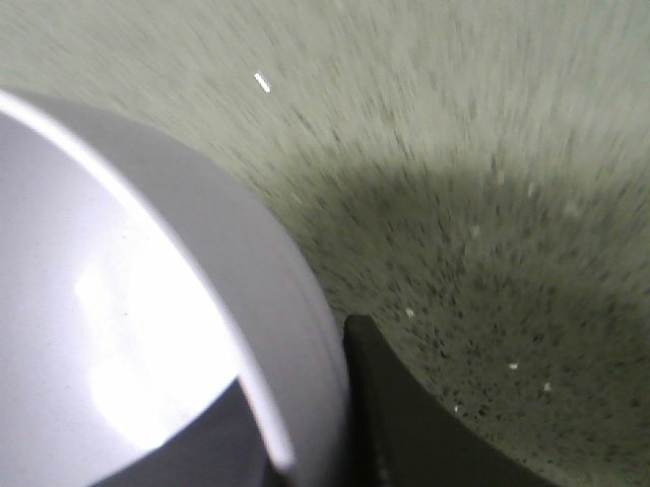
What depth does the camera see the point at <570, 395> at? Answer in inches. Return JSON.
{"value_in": 7.5}

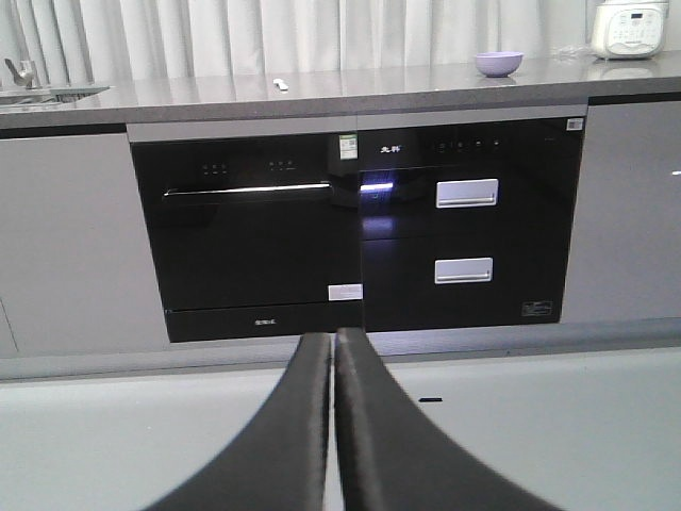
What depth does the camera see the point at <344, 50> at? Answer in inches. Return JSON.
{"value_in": 73.8}

